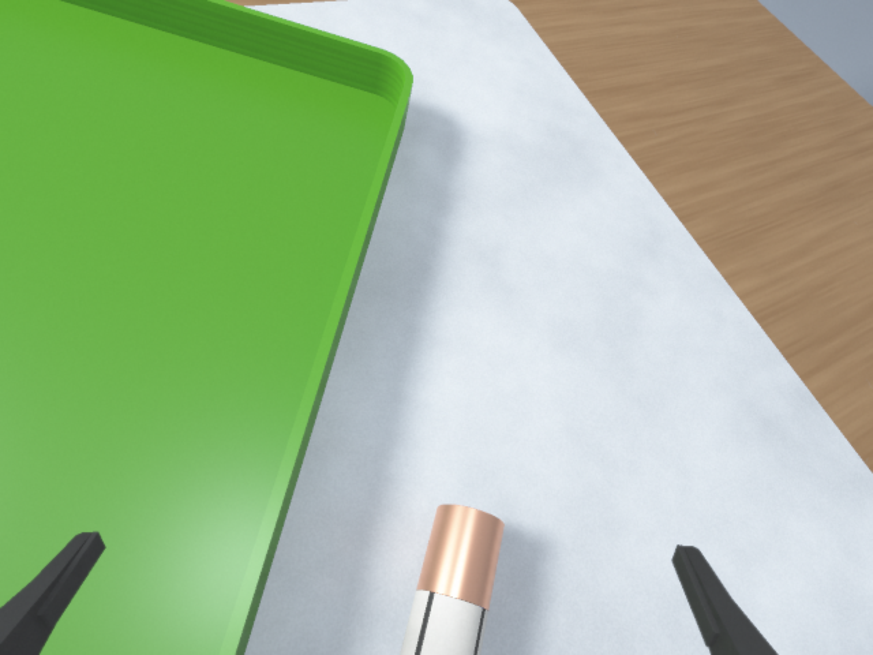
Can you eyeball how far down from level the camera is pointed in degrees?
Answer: around 59°
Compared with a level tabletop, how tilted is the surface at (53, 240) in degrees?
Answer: around 0°
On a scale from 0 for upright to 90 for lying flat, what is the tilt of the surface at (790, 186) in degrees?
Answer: around 90°
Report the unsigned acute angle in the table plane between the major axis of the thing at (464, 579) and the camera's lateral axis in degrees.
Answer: around 75°
